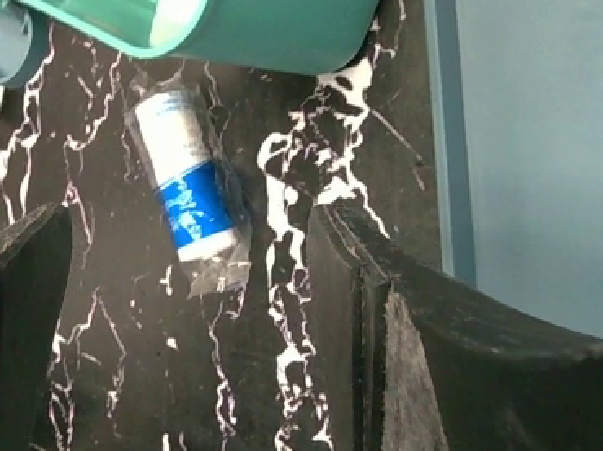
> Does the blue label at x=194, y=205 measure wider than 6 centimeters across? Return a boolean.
false
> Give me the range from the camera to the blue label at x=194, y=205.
308 millimeters
